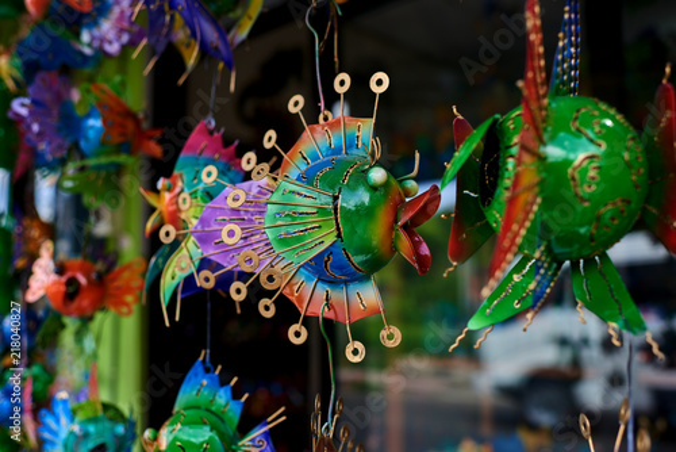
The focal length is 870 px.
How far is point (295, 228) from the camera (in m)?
0.802
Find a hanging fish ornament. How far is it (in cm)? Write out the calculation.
Pixel: (318, 222)
Edge pixels: (207, 287), (415, 171)
Size in the image = sqrt((415 - 207)^2 + (287 - 171)^2) = 238 px
Physical size: about 22.4 cm
Depth = focal length * physical size / size in the image = 870 * 22.4 / 238 = 81.9 cm
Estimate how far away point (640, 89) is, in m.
1.692
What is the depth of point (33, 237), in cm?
147.8
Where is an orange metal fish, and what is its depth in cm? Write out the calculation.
Pixel: (85, 284)
Edge pixels: (29, 280), (142, 288)
Size in the image = sqrt((142 - 29)^2 + (288 - 280)^2) = 113 px
Physical size: about 16.3 cm
Depth = focal length * physical size / size in the image = 870 * 16.3 / 113 = 125.5 cm
